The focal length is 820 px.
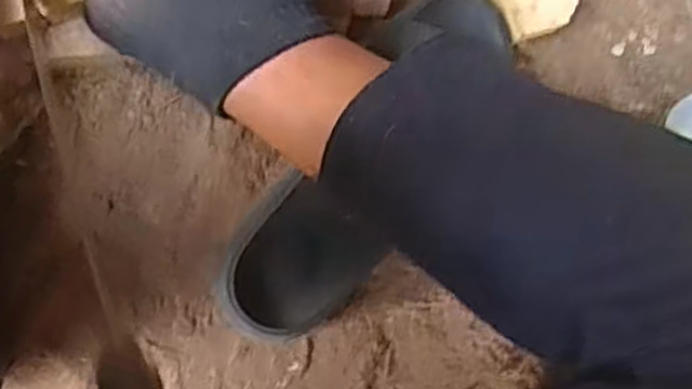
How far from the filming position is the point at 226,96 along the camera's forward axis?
434mm

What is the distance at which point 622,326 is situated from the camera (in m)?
0.357

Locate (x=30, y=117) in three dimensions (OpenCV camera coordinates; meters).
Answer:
(-0.198, -0.048, 0.509)

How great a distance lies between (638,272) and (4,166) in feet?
1.235

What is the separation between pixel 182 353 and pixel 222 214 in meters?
0.098

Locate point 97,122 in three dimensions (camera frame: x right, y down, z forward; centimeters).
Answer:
(-15.9, -4.5, 51.9)

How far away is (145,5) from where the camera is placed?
0.444 meters

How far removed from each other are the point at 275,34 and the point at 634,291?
21.7 centimetres

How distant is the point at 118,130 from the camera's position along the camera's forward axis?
1.715ft

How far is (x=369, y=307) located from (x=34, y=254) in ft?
0.736

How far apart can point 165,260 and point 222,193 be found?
0.191 ft

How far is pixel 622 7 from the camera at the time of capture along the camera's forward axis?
2.033 feet

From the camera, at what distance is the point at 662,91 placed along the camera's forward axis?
619 mm

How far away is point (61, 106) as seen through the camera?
51.2 cm

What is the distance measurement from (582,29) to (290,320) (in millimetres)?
302

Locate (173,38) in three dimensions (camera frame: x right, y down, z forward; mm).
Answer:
(-93, -83, 441)

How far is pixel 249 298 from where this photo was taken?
1.676 ft

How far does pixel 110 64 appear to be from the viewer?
1.687 ft
